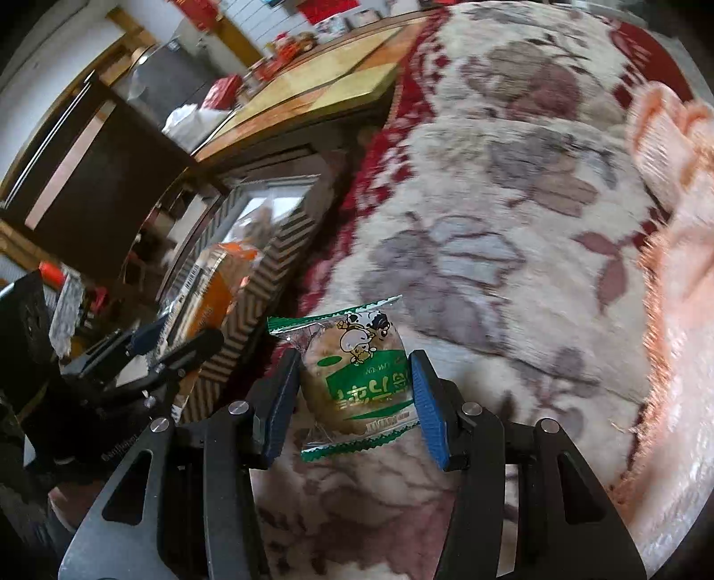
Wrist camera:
> Range to the point at <252, 156>?
a) 22 inches
b) 33 inches
c) 48 inches
b
> The point at <375, 321> closer than the point at <211, 241>?
a) No
b) Yes
b
> The point at <359, 170> or the point at <392, 100>, farther from camera?
a) the point at <359, 170>
b) the point at <392, 100>
b
> How far is the point at <180, 98> from the point at <375, 321>?
a) 223 inches
b) 413 inches
c) 120 inches
d) 65 inches
c
> does the camera sit more than 3 inches from the point at <473, 336>
a) No
b) Yes
b
> Distance between the point at <392, 100> and the point at <359, 170> please
a) 14 inches
b) 10 inches
c) 7 inches
b
> How much is the distance from the point at <211, 241> to the point at <252, 156>?
a) 23 inches
b) 11 inches
a
